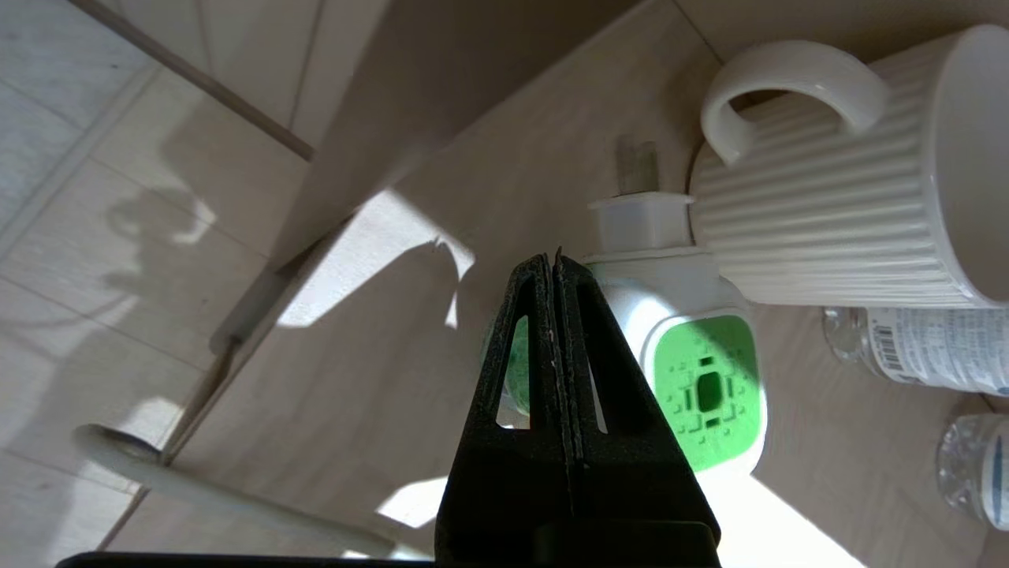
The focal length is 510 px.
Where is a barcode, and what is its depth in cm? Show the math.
Pixel: (884, 332)
Opposite edges: (881, 326), (894, 370)
Apparent span = √((894 - 881)² + (370 - 326)²) = 46 px
Real span ≈ 2.3 cm
Depth = focal length · real span / apparent span = 510 · 2.3 / 46 = 25.5 cm
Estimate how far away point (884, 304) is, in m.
0.192
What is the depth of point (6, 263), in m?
0.759
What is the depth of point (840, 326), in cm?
26.8
